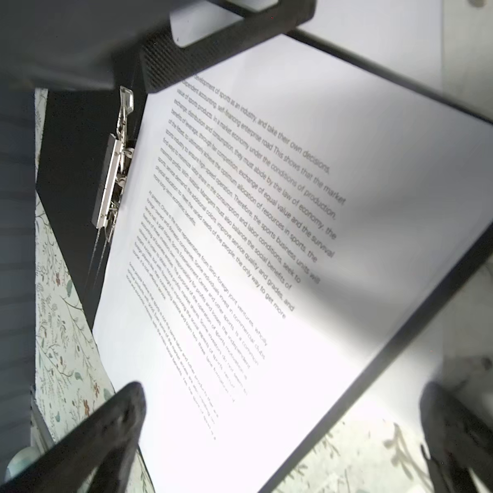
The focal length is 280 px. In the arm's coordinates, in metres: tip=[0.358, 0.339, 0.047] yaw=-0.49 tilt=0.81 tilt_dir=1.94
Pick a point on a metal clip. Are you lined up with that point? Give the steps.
Metal clip: at (112, 171)
Where the gripper would land if lowered vertically: (327, 365)
Gap right in the picture ≈ -0.191 m
Gap up in the picture ≈ 0.108 m
Picture right, in the arm's axes = (cos(yaw), sin(yaw)) = (cos(-0.49), sin(-0.49)) = (0.882, -0.471)
Picture up, in the arm's axes = (-sin(yaw), cos(yaw)) = (0.471, 0.882)
Move = gap right × picture right + gap up × picture up = -0.191 × (0.882, -0.471) + 0.108 × (0.471, 0.882) = (-0.118, 0.185) m
Goal = tip + move = (0.358, 0.339) + (-0.118, 0.185) = (0.240, 0.524) m
Length of the move = √((-0.118)² + 0.185²) = 0.219 m
Lined up (within 0.02 m)? 0.219 ≥ 0.02, so no
